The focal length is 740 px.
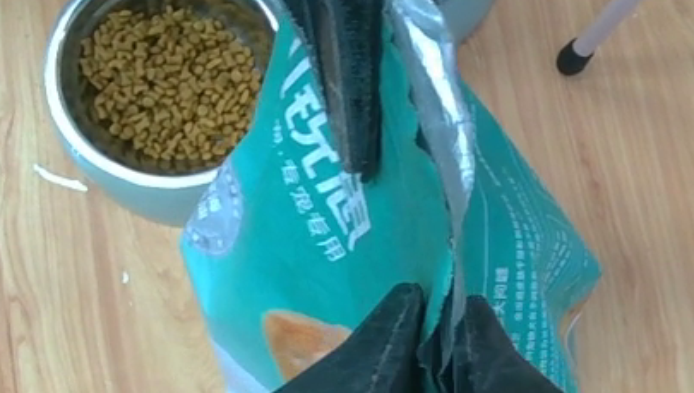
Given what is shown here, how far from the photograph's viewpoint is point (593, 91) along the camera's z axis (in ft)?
1.610

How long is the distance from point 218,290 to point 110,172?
8.01 inches

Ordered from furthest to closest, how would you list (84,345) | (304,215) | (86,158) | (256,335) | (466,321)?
1. (84,345)
2. (86,158)
3. (256,335)
4. (304,215)
5. (466,321)

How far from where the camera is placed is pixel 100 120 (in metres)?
0.456

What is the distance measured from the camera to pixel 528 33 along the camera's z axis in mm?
496

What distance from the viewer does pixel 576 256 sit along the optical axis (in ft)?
0.834

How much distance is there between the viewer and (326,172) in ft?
0.596

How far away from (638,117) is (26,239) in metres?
0.399

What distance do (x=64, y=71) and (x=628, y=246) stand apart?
36.1cm

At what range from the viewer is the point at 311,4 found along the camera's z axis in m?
0.156

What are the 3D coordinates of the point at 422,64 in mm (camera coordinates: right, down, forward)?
(14, -23, 129)

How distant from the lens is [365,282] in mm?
176

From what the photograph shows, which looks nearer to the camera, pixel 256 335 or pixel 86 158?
pixel 256 335

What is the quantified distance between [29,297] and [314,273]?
32.9cm

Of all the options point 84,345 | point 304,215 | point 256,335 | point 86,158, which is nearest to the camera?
point 304,215

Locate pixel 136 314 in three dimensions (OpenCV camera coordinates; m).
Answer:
(-0.125, 0.072, 0.468)

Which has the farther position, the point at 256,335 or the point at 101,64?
the point at 101,64

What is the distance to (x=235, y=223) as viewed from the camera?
232 mm

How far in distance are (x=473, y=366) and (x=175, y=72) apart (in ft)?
1.270

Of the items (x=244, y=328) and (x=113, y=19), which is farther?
(x=113, y=19)

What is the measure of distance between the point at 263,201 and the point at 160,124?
265mm

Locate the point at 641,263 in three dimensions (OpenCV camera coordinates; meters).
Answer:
(0.200, 0.045, 0.475)

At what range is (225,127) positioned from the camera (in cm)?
46.0
